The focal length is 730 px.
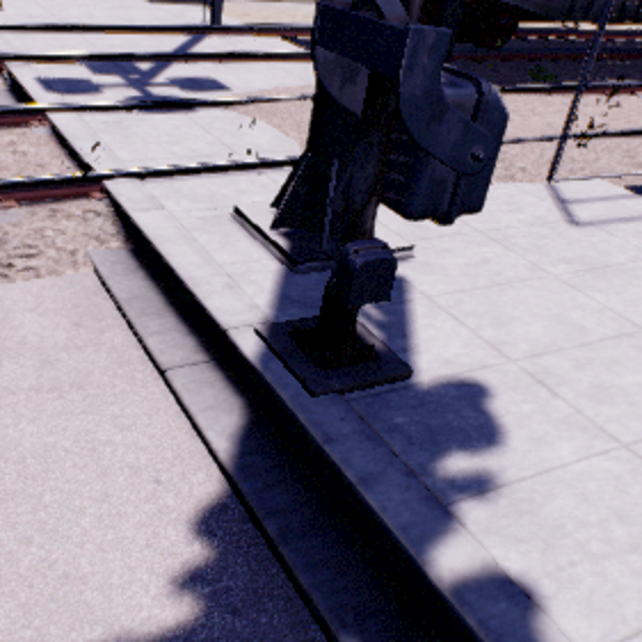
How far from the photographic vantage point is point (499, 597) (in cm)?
311

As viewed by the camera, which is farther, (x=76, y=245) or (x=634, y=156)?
(x=634, y=156)

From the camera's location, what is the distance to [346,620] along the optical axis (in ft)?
10.3

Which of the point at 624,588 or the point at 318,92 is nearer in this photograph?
the point at 624,588

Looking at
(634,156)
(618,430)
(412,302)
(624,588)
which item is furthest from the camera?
(634,156)

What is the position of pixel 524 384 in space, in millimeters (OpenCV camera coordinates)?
(1165, 368, 4557)

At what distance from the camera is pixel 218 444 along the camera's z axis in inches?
153

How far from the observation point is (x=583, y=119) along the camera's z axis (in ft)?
34.5

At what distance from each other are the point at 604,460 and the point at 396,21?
2460 mm

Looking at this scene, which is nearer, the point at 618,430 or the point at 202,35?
the point at 618,430

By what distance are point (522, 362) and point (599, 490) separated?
1.10m

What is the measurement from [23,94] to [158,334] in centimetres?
537

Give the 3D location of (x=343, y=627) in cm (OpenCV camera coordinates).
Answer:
(7, 125, 310)

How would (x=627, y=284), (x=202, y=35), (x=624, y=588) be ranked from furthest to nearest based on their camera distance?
(x=202, y=35), (x=627, y=284), (x=624, y=588)

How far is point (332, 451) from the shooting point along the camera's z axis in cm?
368

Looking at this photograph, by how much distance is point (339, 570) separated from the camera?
334 cm

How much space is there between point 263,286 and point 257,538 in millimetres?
2020

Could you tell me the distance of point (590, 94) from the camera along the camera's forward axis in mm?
12189

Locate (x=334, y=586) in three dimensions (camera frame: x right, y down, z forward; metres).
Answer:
(0.04, 1.14, 3.26)

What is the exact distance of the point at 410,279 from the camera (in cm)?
552

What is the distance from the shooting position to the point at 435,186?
378 cm

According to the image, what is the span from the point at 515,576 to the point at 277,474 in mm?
1192

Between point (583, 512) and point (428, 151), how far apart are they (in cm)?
185
